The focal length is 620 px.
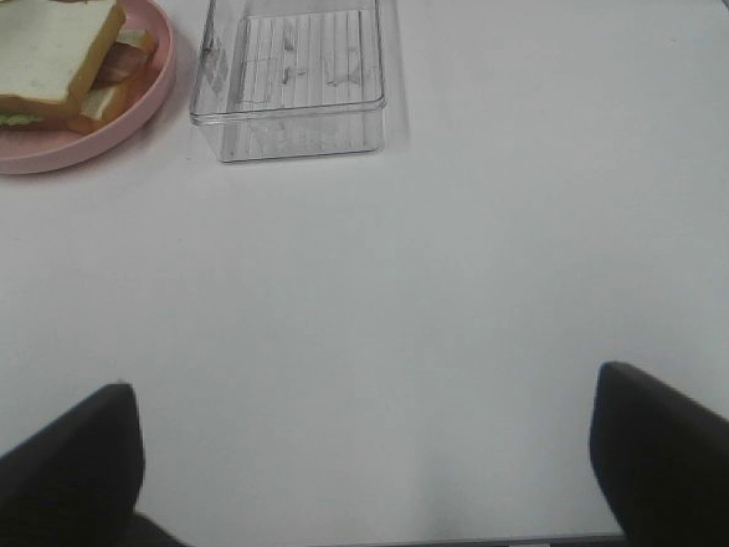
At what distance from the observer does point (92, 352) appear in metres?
0.367

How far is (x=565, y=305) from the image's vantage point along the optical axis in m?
0.361

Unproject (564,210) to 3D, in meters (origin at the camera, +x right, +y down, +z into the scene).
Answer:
(0.127, -0.040, 0.397)

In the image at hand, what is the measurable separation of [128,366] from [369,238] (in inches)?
6.41

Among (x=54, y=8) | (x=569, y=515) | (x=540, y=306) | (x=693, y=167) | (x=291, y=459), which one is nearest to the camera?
(x=569, y=515)

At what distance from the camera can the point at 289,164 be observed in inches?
17.19

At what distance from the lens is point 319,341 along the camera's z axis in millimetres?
360

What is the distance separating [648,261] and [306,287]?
20.4 centimetres

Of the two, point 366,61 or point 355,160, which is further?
point 366,61

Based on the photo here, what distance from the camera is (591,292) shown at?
0.364m

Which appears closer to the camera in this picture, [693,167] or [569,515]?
[569,515]

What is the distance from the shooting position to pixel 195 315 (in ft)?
1.231

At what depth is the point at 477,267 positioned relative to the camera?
37.8 cm

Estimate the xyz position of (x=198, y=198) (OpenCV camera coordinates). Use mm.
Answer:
(-115, -52, 426)

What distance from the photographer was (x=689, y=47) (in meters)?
0.468

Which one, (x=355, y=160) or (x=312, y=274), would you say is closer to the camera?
(x=312, y=274)

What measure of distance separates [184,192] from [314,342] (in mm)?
153

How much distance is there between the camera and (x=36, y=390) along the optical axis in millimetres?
356

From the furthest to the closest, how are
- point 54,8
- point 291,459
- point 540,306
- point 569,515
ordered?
1. point 54,8
2. point 540,306
3. point 291,459
4. point 569,515

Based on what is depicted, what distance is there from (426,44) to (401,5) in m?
0.057

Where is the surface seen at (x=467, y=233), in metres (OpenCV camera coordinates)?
(0.065, -0.026, 0.393)

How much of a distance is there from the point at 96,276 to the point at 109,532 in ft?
1.048

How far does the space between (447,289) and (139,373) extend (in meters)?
0.185
